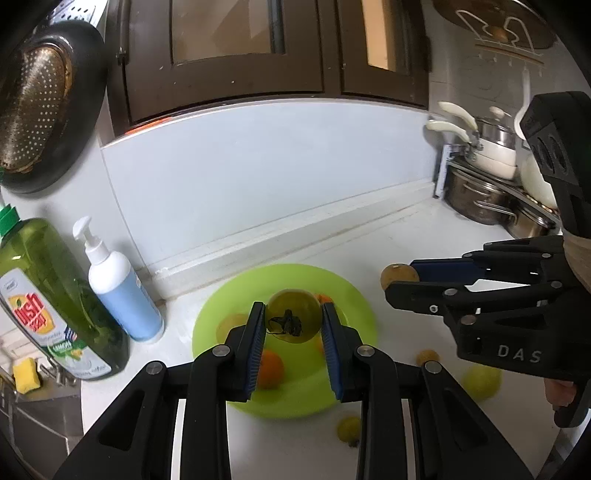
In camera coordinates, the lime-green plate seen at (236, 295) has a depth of 30.3cm.
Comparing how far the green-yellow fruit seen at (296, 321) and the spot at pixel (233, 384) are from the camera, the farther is the green-yellow fruit seen at (296, 321).
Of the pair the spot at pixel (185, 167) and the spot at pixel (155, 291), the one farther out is the spot at pixel (155, 291).
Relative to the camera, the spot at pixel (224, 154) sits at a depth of 27.1cm.
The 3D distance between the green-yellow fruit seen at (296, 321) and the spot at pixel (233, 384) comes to 4.5cm.
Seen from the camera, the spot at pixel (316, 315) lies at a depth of 10.9cm.
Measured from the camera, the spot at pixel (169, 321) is 28.6cm away.
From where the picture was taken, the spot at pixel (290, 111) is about 28.1cm away.
